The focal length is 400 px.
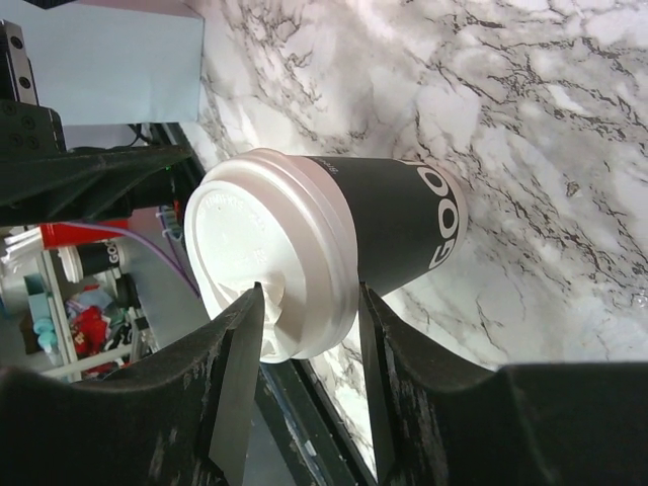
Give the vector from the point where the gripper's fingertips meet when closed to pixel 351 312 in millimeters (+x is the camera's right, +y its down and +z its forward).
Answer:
(16, 6, 4)

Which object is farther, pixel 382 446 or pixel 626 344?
pixel 626 344

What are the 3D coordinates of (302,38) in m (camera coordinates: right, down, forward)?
(-0.018, -0.152, 0.292)

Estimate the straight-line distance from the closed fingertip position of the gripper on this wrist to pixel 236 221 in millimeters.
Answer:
40

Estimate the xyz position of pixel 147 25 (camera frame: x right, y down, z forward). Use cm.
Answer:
(-17.1, -20.9, 37.5)

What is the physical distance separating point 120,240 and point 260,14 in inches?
29.96

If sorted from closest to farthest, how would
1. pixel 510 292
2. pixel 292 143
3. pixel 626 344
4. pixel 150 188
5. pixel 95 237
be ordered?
1. pixel 626 344
2. pixel 510 292
3. pixel 292 143
4. pixel 150 188
5. pixel 95 237

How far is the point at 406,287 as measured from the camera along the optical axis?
26.3 centimetres

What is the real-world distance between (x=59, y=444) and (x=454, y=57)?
0.222 m

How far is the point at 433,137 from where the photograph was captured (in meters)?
0.224

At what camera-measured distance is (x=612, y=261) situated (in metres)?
0.168

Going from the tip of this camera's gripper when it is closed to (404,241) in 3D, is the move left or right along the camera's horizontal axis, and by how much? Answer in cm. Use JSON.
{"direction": "right", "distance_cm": 3.9}

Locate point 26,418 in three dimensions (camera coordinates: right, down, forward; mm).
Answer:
(-29, 17, 38)

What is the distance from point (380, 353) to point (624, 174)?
13.4cm

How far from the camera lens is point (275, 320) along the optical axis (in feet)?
0.502

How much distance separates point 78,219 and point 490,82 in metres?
0.226

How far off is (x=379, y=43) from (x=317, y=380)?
28.9 centimetres

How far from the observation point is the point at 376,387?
0.354 ft

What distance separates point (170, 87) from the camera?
16.73 inches

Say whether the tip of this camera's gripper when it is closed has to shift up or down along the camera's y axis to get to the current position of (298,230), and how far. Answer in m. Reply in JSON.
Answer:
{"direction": "up", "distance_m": 0.025}

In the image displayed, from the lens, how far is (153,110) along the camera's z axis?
0.430 m

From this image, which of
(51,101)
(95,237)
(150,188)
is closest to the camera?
(51,101)

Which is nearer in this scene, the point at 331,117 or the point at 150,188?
the point at 331,117

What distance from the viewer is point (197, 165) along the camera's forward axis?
1.624 feet

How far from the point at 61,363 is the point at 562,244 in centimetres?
244.1

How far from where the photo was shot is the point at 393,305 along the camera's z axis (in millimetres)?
276

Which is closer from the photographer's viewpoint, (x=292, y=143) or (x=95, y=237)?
(x=292, y=143)
